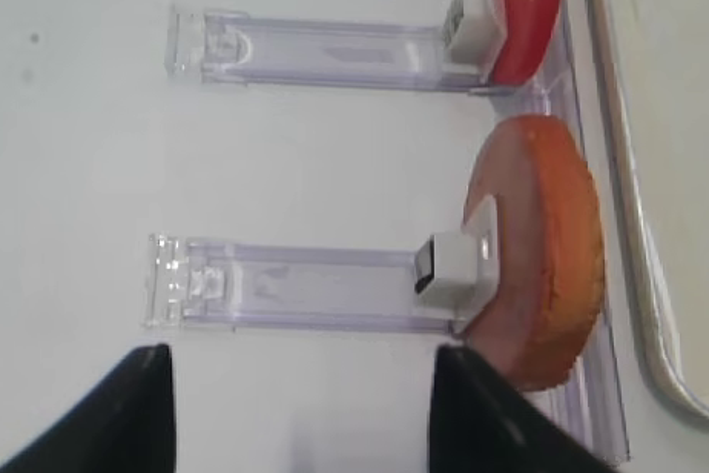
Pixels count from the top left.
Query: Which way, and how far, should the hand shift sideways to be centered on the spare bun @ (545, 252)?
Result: right by 7.2 cm
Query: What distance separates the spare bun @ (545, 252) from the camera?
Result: 22.0 cm
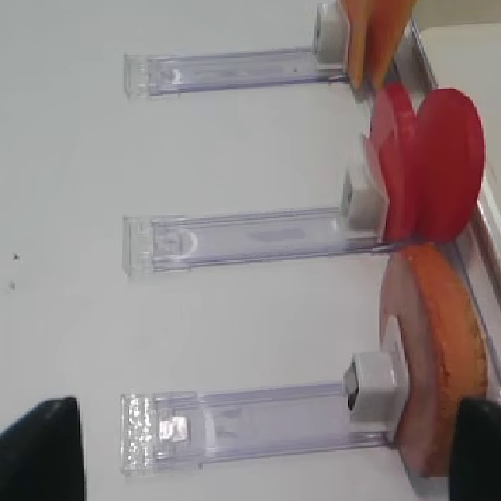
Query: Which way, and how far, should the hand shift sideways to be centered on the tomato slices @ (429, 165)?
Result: right by 8.7 cm
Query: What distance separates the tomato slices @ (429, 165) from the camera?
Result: 35.0 cm
